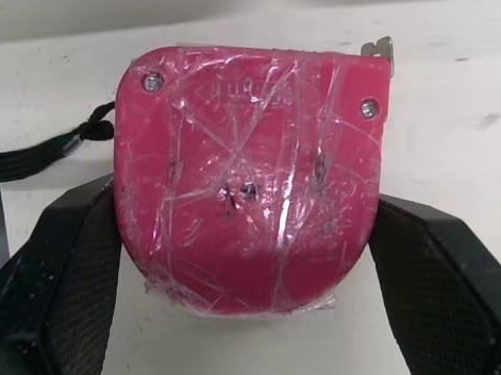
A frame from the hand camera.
[INFO] grip width for the tape measure seen at (248,176): 2.2 in.
[INFO] depth reading for the tape measure seen at (248,176): 3.4 in.
